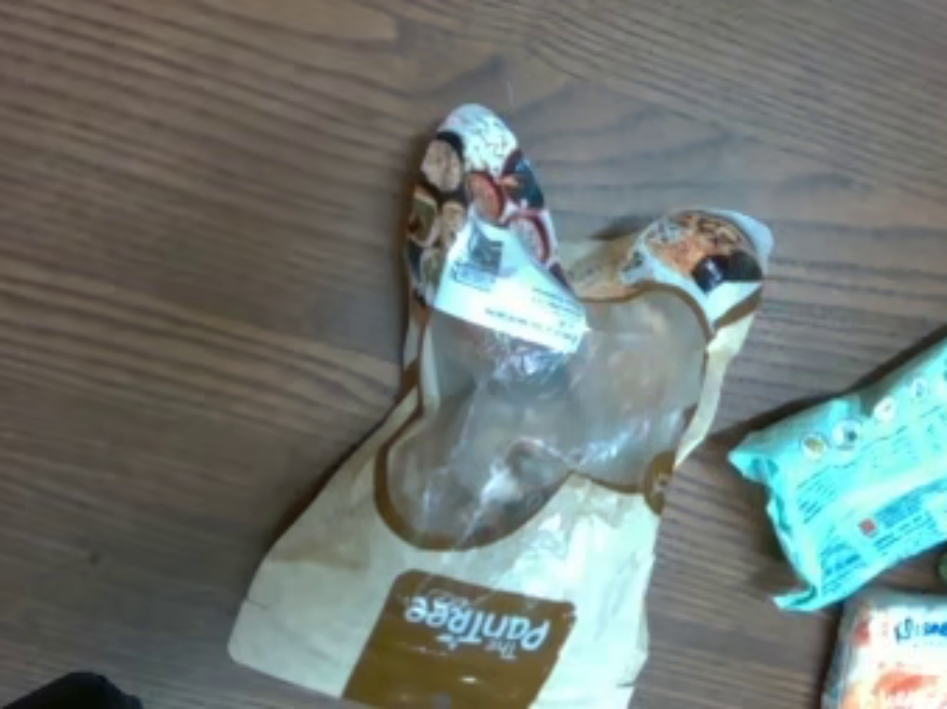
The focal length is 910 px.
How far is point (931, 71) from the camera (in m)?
0.37
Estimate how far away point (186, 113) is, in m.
0.32
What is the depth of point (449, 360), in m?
0.31
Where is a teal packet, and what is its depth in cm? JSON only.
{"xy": [883, 463], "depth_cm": 35.2}
